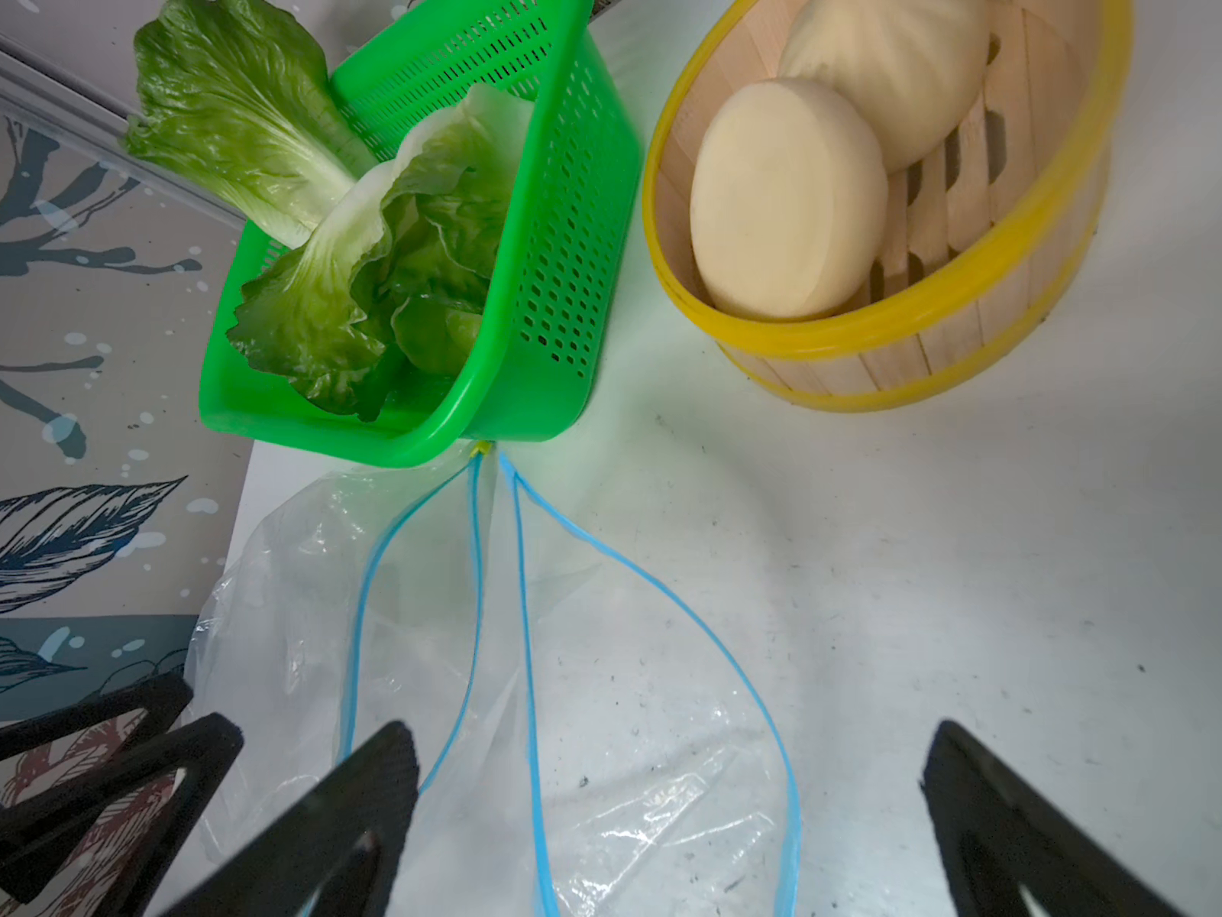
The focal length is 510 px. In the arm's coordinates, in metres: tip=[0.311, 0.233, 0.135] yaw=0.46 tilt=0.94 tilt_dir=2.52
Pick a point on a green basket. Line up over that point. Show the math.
Green basket: at (523, 46)
Going straight down, the gripper lands at: (848, 694)
Offset right in the picture ≈ -0.143 m
Offset up in the picture ≈ 0.346 m
Picture right, in the arm's axes = (cos(yaw), sin(yaw)) = (cos(0.46), sin(0.46)) = (0.896, 0.444)
Picture up, in the arm's axes = (-sin(yaw), cos(yaw)) = (-0.444, 0.896)
Move = offset right * picture right + offset up * picture up = -0.143 * (0.896, 0.444) + 0.346 * (-0.444, 0.896) = (-0.282, 0.247) m
Target = tip + move = (0.311, 0.233) + (-0.282, 0.247) = (0.029, 0.480) m
Distance to move = sqrt((-0.282)^2 + 0.247^2) = 0.375 m
Lined up before the move (within 0.02 m)? 0.375 >= 0.02, so no
